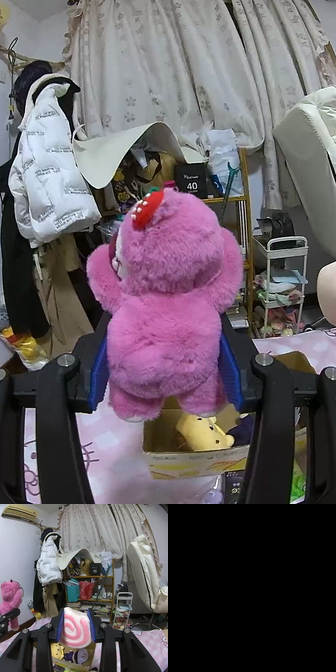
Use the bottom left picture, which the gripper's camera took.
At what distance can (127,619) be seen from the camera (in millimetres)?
844

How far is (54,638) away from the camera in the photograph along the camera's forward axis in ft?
0.192

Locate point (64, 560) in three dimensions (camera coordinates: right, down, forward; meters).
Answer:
(-0.242, -0.363, 0.969)

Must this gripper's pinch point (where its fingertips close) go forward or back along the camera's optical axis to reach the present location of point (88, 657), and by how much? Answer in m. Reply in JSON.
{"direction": "forward", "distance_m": 0.138}

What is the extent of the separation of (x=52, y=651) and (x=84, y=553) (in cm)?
110.7

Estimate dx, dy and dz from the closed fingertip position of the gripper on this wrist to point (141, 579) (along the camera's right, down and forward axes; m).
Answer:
(0.594, -0.124, 0.522)

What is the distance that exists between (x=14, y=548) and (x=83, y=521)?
1.287 meters

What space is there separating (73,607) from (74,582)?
0.374m

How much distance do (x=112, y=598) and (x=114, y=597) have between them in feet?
0.129

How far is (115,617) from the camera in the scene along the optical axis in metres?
0.891

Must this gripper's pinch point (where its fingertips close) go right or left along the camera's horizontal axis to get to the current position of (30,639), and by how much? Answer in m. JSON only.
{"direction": "left", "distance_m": 0.039}

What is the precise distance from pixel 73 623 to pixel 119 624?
1116mm

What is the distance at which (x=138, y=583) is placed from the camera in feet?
2.538

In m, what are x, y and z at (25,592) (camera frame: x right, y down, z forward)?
(-0.932, 0.074, 1.025)

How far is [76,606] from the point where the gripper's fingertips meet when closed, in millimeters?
1057

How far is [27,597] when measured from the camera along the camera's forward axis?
1055mm

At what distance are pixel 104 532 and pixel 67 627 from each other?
4.519ft

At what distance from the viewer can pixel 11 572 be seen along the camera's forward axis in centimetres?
79.2

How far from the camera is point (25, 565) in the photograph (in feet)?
3.327

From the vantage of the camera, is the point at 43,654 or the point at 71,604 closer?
the point at 43,654

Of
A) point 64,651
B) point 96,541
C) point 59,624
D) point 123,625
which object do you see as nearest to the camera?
point 59,624

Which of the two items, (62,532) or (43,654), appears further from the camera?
(62,532)

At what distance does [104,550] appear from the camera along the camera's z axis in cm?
115.8

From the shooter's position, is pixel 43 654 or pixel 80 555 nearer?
pixel 43 654

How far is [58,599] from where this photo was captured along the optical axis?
1.238 meters

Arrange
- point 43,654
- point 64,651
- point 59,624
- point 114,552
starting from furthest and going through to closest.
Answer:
point 114,552, point 64,651, point 59,624, point 43,654

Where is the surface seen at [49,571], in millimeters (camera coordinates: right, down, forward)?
(-385, -190, 824)
